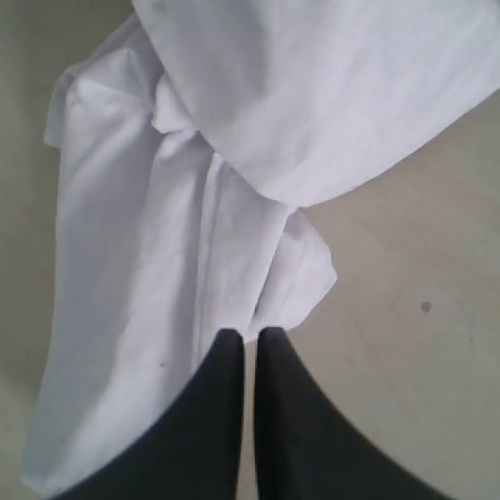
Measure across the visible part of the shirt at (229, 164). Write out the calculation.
Real span: about 16.3 cm
Edges: (106, 43), (333, 266)
Span in the image = sqrt((333 - 106)^2 + (266 - 43)^2) = 318 px
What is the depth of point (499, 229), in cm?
22.9
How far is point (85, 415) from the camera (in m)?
0.24
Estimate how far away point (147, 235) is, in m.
0.23
